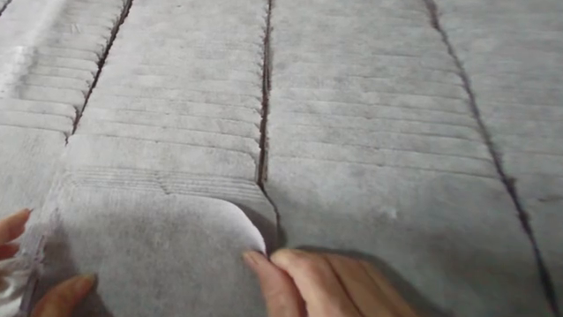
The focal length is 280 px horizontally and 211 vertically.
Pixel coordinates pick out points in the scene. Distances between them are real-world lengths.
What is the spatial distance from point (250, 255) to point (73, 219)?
126 millimetres

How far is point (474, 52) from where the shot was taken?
330 mm

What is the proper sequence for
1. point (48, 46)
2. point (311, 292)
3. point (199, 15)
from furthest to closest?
1. point (199, 15)
2. point (48, 46)
3. point (311, 292)

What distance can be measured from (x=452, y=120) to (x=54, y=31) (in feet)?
1.289

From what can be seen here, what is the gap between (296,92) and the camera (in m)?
0.273

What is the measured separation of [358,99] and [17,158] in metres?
0.304

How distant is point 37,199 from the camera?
192mm

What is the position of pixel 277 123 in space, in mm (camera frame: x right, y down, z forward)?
(-2, -38, 259)

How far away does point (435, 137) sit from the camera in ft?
0.944

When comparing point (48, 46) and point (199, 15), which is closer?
point (48, 46)

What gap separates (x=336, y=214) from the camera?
9.91 inches

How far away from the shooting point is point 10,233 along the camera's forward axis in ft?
0.494

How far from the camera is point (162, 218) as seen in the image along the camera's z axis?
0.682ft

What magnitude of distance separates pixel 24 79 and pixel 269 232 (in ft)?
0.913

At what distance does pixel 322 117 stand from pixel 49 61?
0.892 ft

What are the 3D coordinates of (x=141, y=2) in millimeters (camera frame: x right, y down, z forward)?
(-146, -237, 261)

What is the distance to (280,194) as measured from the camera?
247 millimetres

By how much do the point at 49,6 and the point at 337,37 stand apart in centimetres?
33.1

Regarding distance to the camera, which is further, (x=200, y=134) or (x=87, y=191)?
(x=200, y=134)

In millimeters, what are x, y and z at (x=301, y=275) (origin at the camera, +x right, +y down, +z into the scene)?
(5, 76, 183)

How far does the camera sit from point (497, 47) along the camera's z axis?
0.337 metres

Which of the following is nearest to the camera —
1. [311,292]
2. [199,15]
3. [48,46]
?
[311,292]
